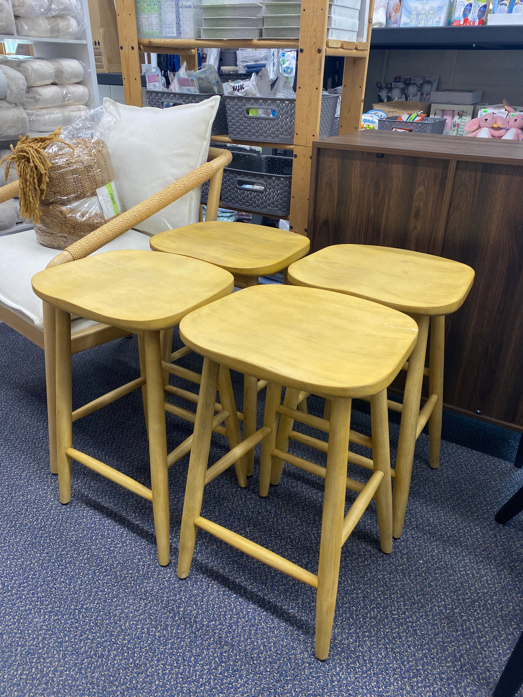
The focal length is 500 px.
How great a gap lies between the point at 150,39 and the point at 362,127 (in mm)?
1173

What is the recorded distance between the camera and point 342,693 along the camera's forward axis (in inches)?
35.2

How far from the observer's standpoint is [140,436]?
1.53m

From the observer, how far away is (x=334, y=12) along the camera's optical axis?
1.49 m

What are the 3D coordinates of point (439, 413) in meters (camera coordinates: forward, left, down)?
(1.36, -0.49, 0.18)

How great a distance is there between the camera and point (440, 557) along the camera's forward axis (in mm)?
1165

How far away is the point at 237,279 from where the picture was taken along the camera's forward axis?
1.29 m

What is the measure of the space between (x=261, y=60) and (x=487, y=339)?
1890mm

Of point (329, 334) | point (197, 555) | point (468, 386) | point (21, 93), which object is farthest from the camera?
point (21, 93)

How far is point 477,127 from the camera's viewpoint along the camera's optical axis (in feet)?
8.43

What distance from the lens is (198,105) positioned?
158 cm

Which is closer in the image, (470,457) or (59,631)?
(59,631)

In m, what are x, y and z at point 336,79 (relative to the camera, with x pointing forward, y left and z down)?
(2.28, -0.34, -1.24)

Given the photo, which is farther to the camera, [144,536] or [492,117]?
[492,117]

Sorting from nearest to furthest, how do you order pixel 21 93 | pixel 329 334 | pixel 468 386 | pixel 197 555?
1. pixel 329 334
2. pixel 197 555
3. pixel 468 386
4. pixel 21 93

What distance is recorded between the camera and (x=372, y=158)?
134cm

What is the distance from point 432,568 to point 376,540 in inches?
5.4

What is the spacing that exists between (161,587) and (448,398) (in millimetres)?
934

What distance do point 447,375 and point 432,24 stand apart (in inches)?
79.8

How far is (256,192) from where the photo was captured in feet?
6.01

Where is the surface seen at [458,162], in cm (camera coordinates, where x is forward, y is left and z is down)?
(122, -49, -46)

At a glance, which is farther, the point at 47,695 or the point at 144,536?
the point at 144,536

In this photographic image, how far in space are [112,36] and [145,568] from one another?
285 centimetres
